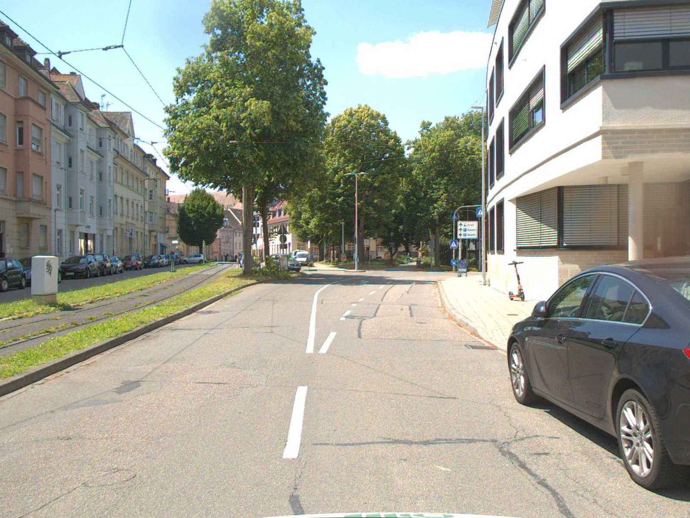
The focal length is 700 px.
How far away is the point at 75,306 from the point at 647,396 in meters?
20.9

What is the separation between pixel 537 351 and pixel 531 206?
1718cm

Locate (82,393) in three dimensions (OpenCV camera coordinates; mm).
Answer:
(-3107, 1519, 8325)

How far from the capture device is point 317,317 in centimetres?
1810

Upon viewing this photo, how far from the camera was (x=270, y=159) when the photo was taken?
135 feet

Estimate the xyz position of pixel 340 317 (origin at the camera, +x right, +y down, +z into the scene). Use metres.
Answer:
(-0.11, 1.46, 18.22)

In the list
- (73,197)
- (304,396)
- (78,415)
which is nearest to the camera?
(78,415)

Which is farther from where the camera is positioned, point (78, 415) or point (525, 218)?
point (525, 218)

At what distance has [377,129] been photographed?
247 ft

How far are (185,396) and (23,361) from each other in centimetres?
342

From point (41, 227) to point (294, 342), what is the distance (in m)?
43.9

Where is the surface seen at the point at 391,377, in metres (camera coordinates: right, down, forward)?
(0.60, 1.46, 9.01)

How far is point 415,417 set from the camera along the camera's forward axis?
6.71 meters

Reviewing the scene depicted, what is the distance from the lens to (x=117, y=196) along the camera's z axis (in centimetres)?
7951

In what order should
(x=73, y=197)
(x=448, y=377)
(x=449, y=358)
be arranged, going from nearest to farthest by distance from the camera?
(x=448, y=377) → (x=449, y=358) → (x=73, y=197)

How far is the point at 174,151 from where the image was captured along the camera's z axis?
139ft

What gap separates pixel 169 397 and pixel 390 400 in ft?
8.00

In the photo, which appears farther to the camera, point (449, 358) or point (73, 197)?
point (73, 197)

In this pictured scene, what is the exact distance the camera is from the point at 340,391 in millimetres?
7912

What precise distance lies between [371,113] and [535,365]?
69420mm

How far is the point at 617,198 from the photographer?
65.7 feet

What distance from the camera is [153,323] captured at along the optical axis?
15828 millimetres

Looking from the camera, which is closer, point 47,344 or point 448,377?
point 448,377
